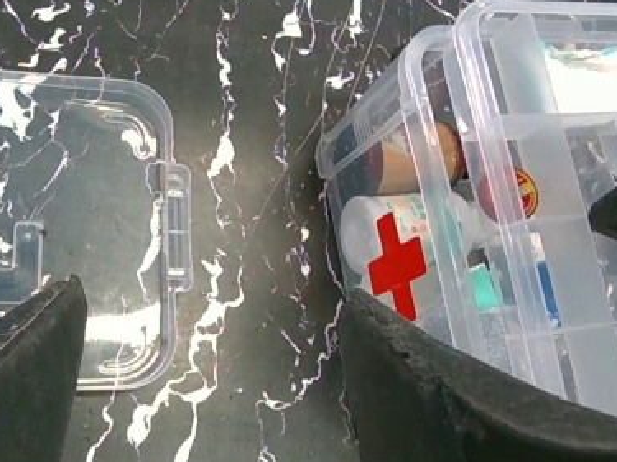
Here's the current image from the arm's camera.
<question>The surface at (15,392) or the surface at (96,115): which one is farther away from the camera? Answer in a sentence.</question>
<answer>Comparing the surface at (96,115) and the surface at (15,392), the more distant object is the surface at (96,115).</answer>
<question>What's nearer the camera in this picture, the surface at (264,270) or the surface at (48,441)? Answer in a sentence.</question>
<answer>Of the surface at (264,270) and the surface at (48,441), the shallower in depth is the surface at (48,441).</answer>
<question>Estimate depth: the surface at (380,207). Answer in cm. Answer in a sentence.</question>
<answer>Measured from the camera, the surface at (380,207) is 35.7 centimeters away.</answer>
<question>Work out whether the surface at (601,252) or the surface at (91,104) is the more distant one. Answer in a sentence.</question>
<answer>Between the surface at (91,104) and the surface at (601,252), the one that lies farther from the camera is the surface at (91,104).</answer>
